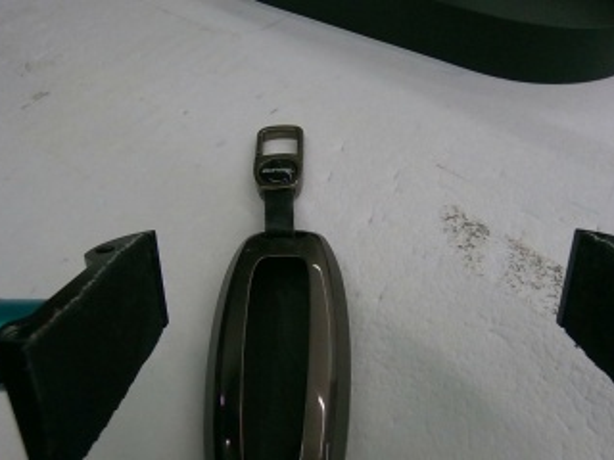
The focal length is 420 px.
How much further from the camera does pixel 81,56 appear to be than pixel 538,340?
11.1 cm
ok so pixel 158,414 and pixel 442,183, which one is further away from the camera in this shot
Pixel 442,183
How far away from the viewer does pixel 382,290 sit?
14.5 cm
For this image, determine the depth of pixel 248,278.
12.9 cm
